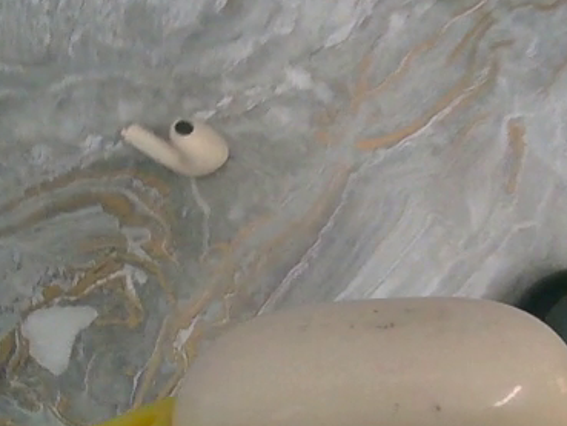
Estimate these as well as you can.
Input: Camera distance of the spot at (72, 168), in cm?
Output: Roughly 19.1cm.
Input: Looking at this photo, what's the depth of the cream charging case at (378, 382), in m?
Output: The depth is 0.065m.
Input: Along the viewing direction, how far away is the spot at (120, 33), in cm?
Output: Estimated at 19.4cm.
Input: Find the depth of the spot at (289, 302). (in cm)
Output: About 18.4cm.
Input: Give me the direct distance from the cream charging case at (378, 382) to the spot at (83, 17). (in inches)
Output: About 6.6in apart.
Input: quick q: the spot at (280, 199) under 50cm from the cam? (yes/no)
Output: yes
